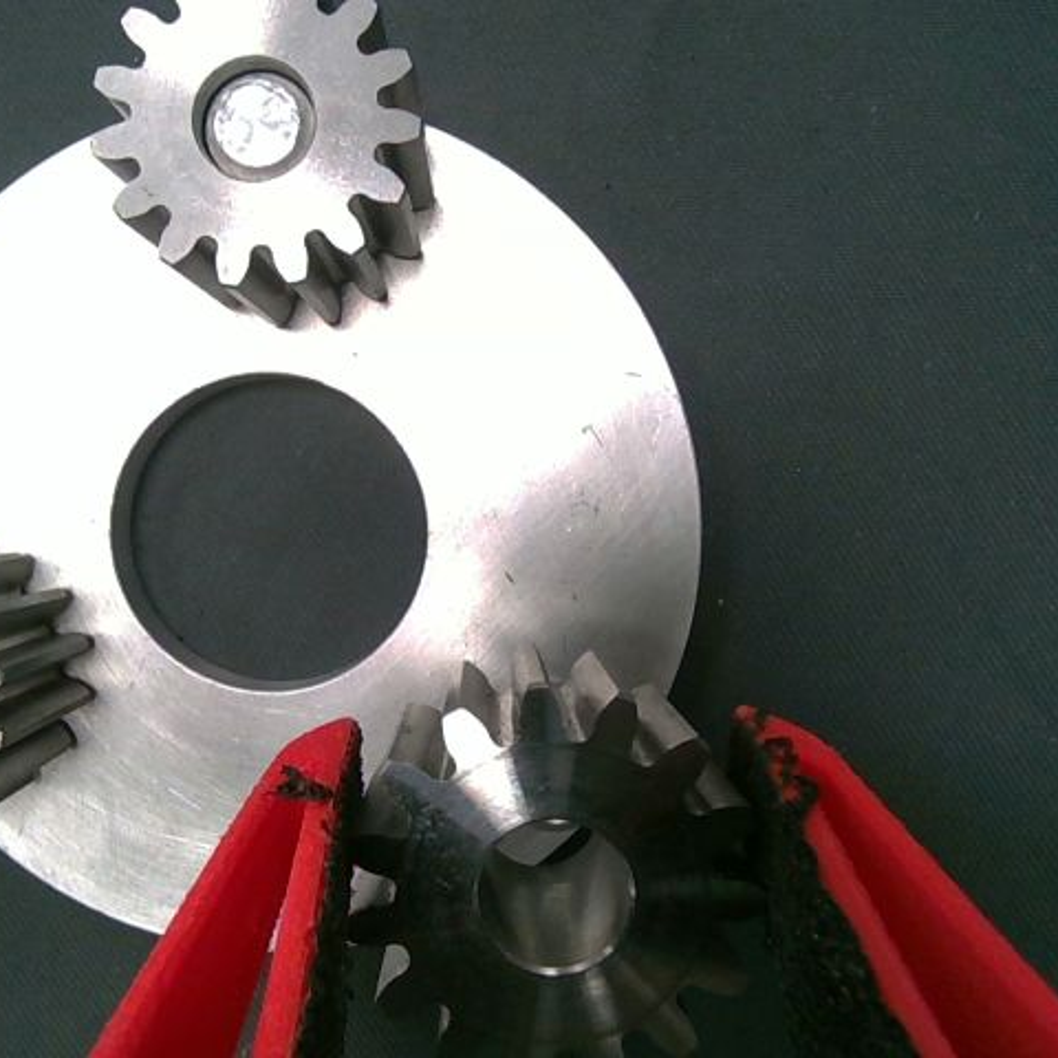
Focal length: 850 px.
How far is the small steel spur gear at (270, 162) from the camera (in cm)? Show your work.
Actual span ~ 4.2 cm
Opposite edges: (106, 162), (426, 162)
Span in the image = 426 - 106 = 320 px
Distance from the camera = focal length * actual span / span in the image = 850 * 4.2 / 320 = 11.2 cm
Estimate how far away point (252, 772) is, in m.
0.14
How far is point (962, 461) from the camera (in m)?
0.14
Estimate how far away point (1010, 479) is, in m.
0.14
